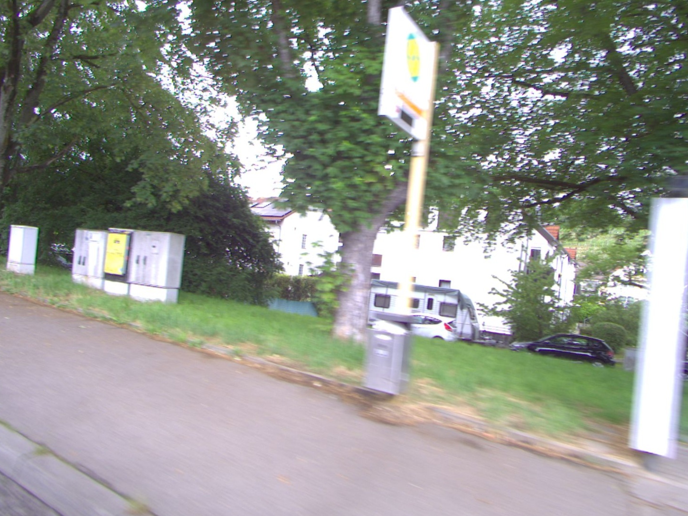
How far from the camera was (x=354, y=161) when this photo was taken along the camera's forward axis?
6.76 m

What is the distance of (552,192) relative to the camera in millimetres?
14031

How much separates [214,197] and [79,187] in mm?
4505

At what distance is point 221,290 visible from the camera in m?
16.7

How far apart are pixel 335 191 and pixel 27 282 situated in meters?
7.17

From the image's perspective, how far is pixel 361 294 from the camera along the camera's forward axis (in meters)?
7.48

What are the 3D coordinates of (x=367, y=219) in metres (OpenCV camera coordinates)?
(0.37, -0.56, 7.11)

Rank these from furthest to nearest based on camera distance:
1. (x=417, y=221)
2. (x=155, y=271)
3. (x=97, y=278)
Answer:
(x=97, y=278) → (x=155, y=271) → (x=417, y=221)

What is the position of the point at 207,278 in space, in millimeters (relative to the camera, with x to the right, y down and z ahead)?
(-4695, 705, 16355)

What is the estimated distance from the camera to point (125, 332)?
22.8ft

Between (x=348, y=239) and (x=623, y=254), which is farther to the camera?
(x=623, y=254)

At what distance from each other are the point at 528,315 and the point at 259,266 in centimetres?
1305

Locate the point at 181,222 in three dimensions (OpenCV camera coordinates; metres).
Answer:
(-5.58, -1.16, 16.42)

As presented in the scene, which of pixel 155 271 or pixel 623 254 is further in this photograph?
pixel 623 254

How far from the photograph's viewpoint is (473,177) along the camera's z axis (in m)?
7.30

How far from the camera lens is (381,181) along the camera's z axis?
7.64 meters

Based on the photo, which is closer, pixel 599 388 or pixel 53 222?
pixel 599 388

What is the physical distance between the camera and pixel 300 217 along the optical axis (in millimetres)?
7096

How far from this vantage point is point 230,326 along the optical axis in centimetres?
760

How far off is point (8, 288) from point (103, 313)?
9.93 feet

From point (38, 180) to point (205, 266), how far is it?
6.42 metres

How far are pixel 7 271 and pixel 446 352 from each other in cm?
1025

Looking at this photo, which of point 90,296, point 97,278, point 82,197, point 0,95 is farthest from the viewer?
point 82,197
